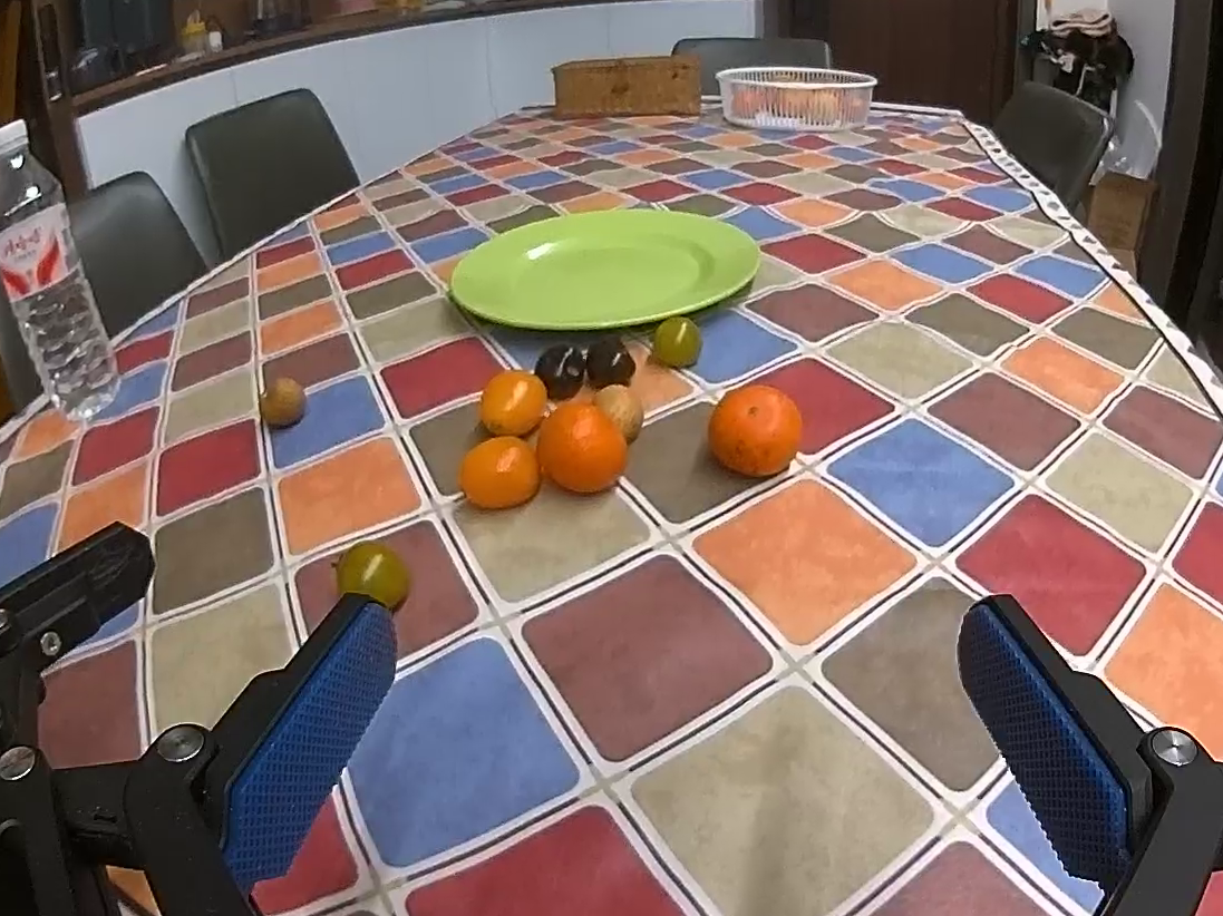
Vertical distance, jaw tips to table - 9.6 cm
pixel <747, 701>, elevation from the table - 0.0 cm
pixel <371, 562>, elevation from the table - 2.2 cm
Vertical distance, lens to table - 19.6 cm
